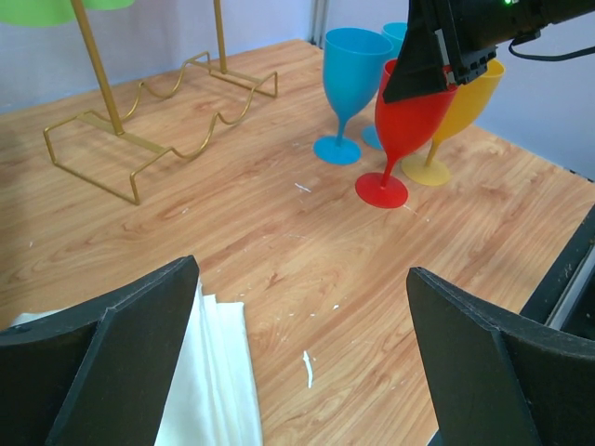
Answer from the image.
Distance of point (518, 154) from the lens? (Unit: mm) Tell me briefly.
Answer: In camera coordinates, point (518, 154) has a depth of 611 mm.
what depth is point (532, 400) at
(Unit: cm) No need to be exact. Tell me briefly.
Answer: Measured from the camera, point (532, 400) is 7 cm away.
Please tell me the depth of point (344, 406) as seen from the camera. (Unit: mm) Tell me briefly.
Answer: Point (344, 406) appears at a camera distance of 306 mm.
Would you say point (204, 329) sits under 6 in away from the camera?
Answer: No.
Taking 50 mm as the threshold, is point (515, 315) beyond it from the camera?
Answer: Yes.
